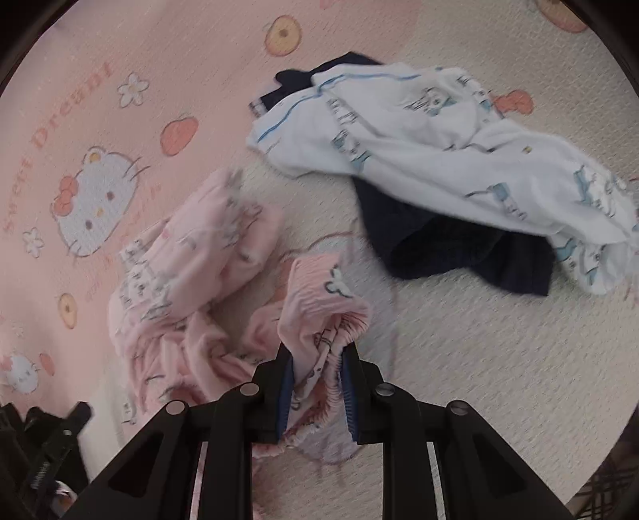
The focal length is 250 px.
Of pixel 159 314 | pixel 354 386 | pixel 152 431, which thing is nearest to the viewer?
pixel 152 431

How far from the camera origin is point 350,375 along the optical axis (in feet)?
0.255

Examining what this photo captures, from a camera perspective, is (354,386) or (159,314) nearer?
(354,386)

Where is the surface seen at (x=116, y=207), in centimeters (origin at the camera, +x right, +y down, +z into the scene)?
(-29.3, -9.7, 25.5)

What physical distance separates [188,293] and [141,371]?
0.056m

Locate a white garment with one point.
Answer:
[439,149]

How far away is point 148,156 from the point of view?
247 mm

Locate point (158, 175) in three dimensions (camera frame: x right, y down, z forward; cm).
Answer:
(-19.8, -12.1, 23.6)

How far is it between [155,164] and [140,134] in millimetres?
83

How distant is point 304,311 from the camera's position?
0.087 metres

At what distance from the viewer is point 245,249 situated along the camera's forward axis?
0.122 metres

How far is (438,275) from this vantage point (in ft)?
0.360

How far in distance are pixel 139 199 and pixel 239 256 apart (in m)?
0.240

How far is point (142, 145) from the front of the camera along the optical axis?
0.812ft

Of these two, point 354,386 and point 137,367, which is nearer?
point 354,386

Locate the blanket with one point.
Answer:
[479,380]

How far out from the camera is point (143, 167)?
0.811 ft

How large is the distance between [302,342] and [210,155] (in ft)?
0.713

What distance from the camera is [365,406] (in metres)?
0.064
